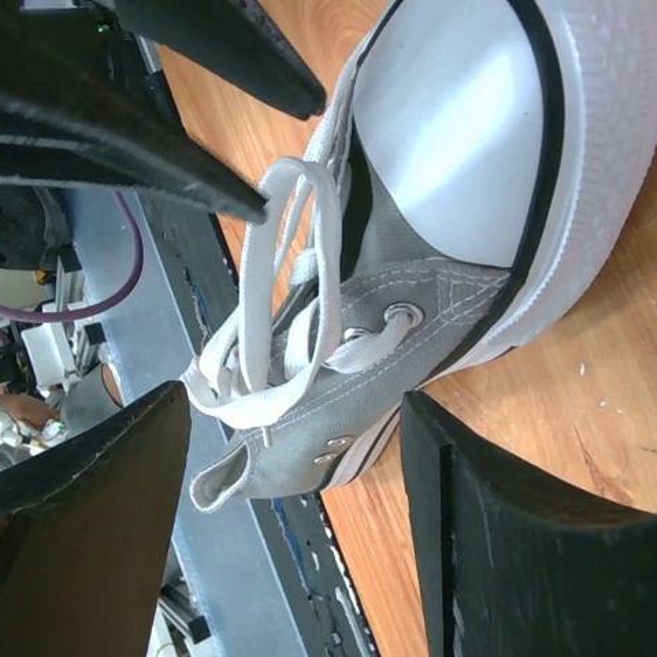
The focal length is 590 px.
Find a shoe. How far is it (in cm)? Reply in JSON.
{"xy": [468, 171], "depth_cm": 12.0}
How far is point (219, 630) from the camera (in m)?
0.719
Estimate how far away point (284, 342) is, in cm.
17.5
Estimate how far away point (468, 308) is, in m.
0.142
